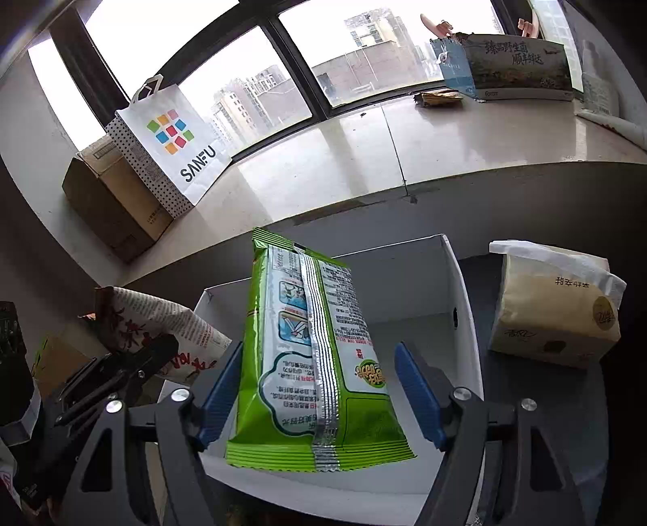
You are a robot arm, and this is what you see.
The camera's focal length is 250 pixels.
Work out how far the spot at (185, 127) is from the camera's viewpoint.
The depth is 0.620 m.
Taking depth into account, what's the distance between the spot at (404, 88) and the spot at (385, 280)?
0.684 m
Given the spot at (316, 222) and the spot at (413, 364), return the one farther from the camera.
The spot at (316, 222) is further.
